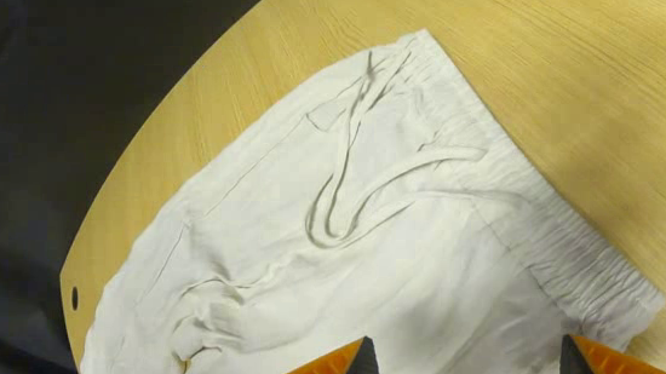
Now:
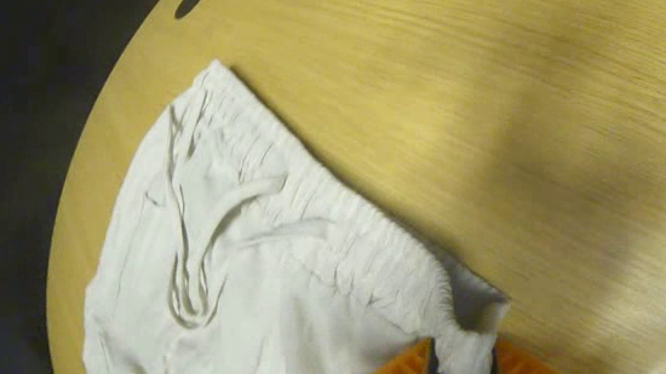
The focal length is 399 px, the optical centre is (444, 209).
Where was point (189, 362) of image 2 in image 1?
[304, 277]
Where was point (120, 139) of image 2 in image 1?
[269, 63]
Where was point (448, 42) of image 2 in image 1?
[625, 83]
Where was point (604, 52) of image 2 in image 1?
out of view
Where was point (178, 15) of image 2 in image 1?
out of view
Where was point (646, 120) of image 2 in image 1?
out of view
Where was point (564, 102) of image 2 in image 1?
out of view
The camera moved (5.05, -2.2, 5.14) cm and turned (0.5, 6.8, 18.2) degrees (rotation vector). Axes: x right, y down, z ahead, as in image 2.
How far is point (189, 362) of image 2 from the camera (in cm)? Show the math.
Same point in image 1: (304, 277)
Lens distortion: too large to triangulate
Depth ~ 19.0 cm
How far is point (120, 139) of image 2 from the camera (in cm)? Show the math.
Same point in image 1: (269, 63)
Lens distortion: too large to triangulate
Depth ~ 29.7 cm
